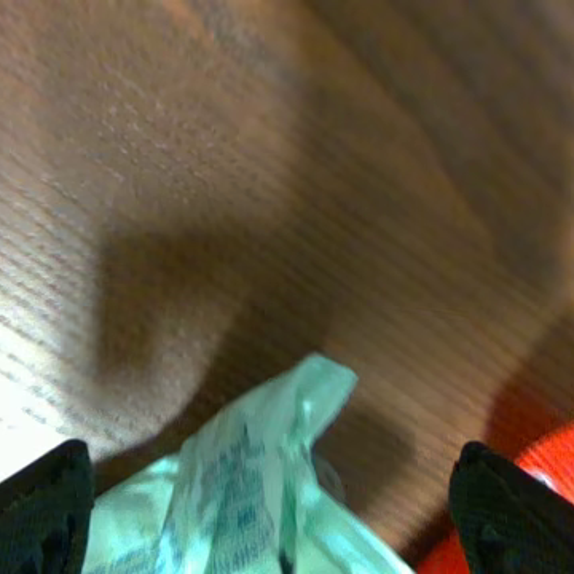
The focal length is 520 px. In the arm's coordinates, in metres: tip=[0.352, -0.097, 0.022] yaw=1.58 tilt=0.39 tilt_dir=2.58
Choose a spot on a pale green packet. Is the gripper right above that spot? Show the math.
Pale green packet: at (241, 525)
Where the gripper would land: (245, 429)
Offset right in the image ≈ -0.003 m
Offset up in the image ≈ -0.014 m
Image right, in the arm's axes = (cos(yaw), sin(yaw)) = (cos(1.58), sin(1.58)) = (-0.009, 1.000)
Image up, in the arm's axes = (-sin(yaw), cos(yaw)) = (-1.000, -0.009)
Move = offset right × image right + offset up × image up = -0.003 × (-0.009, 1.000) + (-0.014) × (-1.000, -0.009) = (0.014, -0.003) m
Target = tip + move = (0.352, -0.097) + (0.014, -0.003) = (0.366, -0.100) m
Distance to move = √(0.014² + (-0.003)²) = 0.014 m
Lined up (within 0.02 m)? 0.014 < 0.02, so yes
